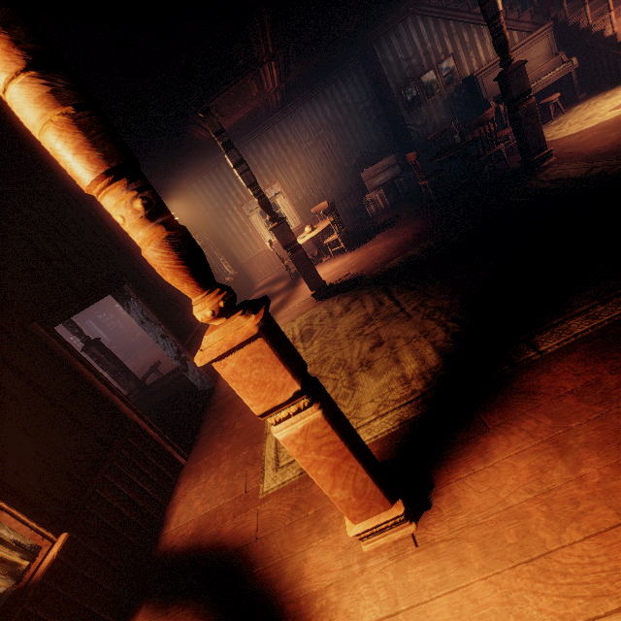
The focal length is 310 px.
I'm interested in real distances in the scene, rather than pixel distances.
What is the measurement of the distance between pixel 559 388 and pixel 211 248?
353 inches

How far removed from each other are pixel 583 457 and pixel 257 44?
239 inches

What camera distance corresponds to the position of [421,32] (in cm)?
768

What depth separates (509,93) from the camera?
5.05 metres

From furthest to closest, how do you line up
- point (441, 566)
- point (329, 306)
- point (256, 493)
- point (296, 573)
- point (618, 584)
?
point (329, 306) > point (256, 493) > point (296, 573) > point (441, 566) > point (618, 584)

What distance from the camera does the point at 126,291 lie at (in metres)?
4.77

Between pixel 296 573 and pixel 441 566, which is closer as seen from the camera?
pixel 441 566

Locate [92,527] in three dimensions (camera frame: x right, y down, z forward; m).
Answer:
(-1.89, 1.88, 2.69)

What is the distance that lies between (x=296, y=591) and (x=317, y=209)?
8.38m

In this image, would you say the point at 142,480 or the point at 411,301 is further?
the point at 411,301

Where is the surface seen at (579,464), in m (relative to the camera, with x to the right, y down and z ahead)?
(1.48, 0.85, 1.71)

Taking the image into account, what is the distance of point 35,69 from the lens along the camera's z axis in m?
1.03

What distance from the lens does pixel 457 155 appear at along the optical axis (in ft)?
24.6

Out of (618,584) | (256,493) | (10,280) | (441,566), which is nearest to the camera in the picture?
(618,584)

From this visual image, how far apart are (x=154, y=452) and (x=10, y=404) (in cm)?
151

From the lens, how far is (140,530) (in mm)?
3031

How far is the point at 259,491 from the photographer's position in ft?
9.36

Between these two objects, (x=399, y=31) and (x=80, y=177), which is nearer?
(x=80, y=177)

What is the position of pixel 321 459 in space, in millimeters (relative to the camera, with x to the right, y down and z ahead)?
(61, 808, 1684)

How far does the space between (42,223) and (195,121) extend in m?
3.37

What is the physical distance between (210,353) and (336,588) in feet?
5.50

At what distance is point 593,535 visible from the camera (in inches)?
57.6

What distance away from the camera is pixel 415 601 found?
5.32ft
